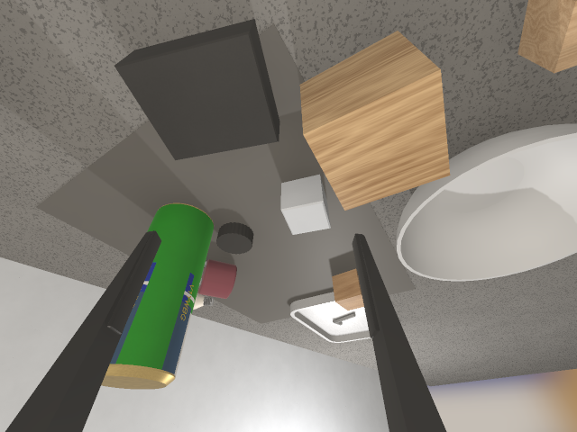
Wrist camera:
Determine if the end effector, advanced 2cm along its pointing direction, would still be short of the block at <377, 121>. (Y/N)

Y

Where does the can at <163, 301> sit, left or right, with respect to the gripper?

Left

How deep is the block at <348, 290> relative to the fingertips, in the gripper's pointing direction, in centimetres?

7.9cm

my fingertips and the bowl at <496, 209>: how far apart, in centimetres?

23.6cm

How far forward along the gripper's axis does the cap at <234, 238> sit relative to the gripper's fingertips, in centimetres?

8.7cm

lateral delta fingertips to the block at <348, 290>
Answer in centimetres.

Right by 8.3cm

